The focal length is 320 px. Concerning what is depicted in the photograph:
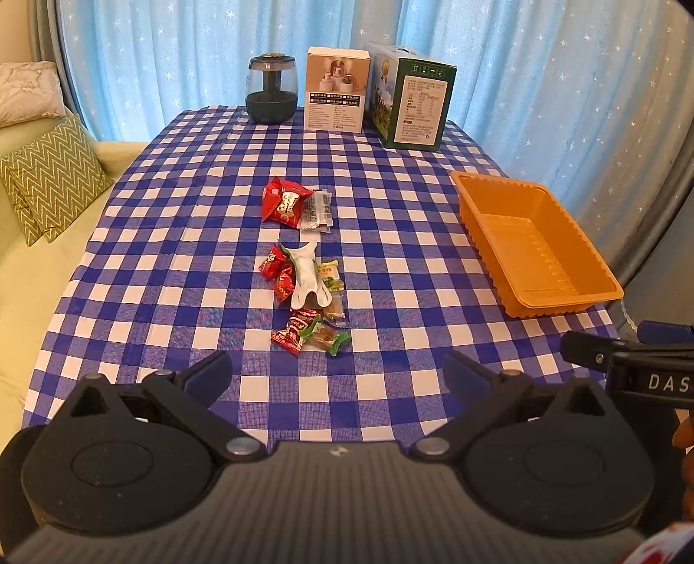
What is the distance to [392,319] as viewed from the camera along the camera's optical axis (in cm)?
35.9

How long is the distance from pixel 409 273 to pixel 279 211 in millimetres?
197

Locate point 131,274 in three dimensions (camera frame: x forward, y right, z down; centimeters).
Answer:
(36.4, -27.1, 0.1)

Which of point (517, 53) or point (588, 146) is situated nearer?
point (517, 53)

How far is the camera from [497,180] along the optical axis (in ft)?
1.598

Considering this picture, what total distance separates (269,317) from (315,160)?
354 millimetres

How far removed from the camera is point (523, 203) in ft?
1.676

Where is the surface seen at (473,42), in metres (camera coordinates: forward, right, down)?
(0.670, 0.378, -0.644)

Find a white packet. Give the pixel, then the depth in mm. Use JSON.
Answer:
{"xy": [307, 273], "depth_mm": 364}

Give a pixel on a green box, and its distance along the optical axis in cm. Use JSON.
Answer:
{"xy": [410, 102], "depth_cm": 57.4}

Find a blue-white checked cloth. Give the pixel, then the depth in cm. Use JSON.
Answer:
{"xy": [390, 304], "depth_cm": 37.5}

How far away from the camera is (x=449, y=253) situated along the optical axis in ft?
1.456

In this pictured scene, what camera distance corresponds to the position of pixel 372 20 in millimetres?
648

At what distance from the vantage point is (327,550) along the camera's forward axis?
0.035m

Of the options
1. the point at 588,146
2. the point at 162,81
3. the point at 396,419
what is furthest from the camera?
the point at 162,81

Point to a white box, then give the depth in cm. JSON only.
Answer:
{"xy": [338, 89], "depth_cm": 62.1}

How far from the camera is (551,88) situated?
27.69 inches

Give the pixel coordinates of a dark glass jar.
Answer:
[273, 89]

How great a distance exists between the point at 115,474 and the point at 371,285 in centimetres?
35.9

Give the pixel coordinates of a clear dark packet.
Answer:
(318, 211)

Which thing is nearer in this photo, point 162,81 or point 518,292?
point 518,292

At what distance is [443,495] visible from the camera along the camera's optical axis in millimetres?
45

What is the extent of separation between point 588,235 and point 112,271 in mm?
1536
